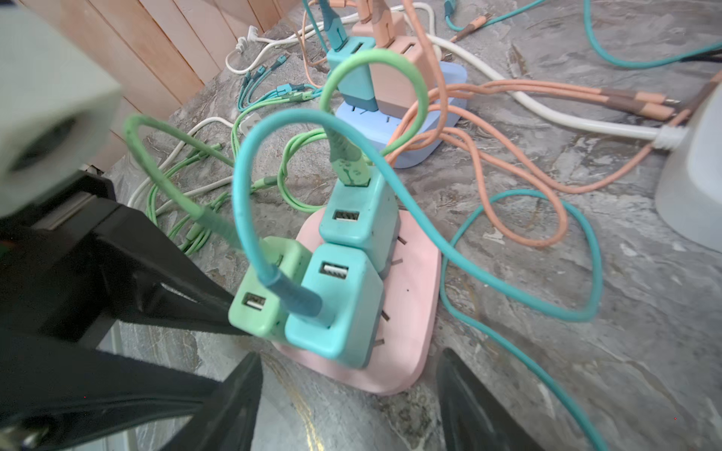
Question: Estimate how far from the lens point column 160, row 76 is.
(1) 31 in
(2) 21 in
(3) 69 in
(4) 46 in
Answer: (2)

Question: Identify the one closer to the camera: point column 496, row 421 or point column 364, row 350.
(1) point column 496, row 421
(2) point column 364, row 350
Answer: (1)

Question: distance camera point column 372, row 404
(1) 36 in
(2) 6 in
(3) 10 in
(4) 19 in
Answer: (2)

